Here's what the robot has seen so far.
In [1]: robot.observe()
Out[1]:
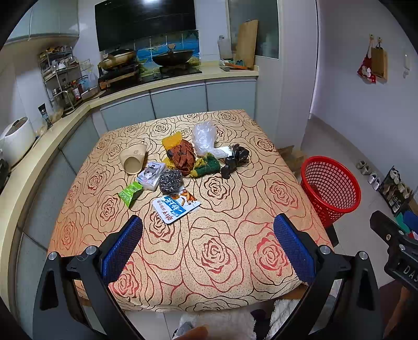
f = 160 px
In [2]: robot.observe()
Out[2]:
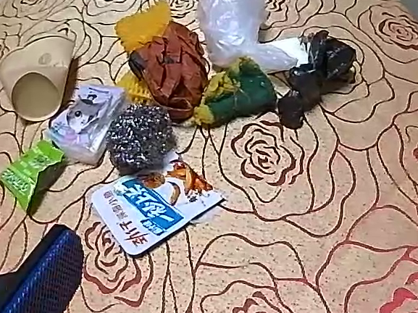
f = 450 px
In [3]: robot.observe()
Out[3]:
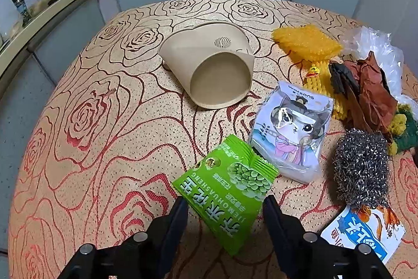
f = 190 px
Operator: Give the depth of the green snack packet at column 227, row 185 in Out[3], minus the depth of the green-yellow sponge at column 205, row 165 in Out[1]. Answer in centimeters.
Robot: -26.1 centimeters
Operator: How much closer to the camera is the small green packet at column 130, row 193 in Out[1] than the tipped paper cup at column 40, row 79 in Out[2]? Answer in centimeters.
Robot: 5.1 centimeters
